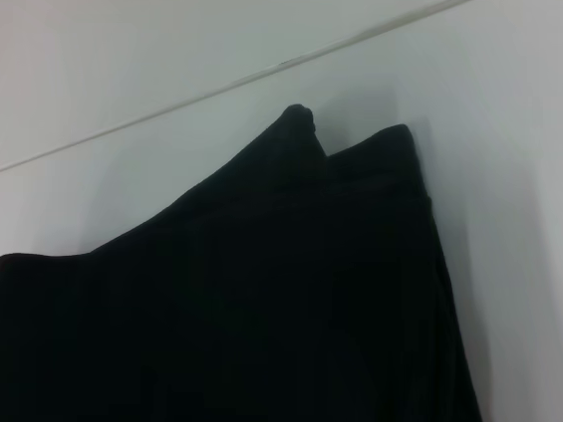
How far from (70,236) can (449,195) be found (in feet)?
0.767

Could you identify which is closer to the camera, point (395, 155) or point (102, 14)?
point (395, 155)

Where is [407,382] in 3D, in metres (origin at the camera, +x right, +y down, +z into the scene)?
(0.045, 0.062, 0.218)

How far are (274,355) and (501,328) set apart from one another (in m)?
0.085

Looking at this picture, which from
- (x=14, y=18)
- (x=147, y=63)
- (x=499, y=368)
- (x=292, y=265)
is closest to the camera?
(x=499, y=368)

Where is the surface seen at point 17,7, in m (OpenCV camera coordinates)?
(-0.230, -0.177, 0.527)

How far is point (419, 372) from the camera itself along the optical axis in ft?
0.715

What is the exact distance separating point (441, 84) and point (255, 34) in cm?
12.3

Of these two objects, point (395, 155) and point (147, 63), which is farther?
point (147, 63)

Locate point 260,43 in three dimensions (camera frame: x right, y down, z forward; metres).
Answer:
(-0.012, -0.093, 0.336)

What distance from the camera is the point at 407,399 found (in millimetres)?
216

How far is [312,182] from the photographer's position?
0.875ft

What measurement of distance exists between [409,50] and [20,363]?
8.80 inches

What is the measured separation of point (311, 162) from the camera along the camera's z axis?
269mm

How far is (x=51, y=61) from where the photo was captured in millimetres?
460

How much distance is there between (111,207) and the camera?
356 mm

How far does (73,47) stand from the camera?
0.450 m

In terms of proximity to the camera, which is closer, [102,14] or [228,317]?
[228,317]

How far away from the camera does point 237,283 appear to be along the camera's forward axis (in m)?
0.258

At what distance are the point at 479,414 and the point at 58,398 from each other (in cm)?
17.0

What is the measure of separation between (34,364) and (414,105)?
0.202m

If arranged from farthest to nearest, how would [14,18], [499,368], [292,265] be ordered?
[14,18] > [292,265] > [499,368]

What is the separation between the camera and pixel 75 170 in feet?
1.281
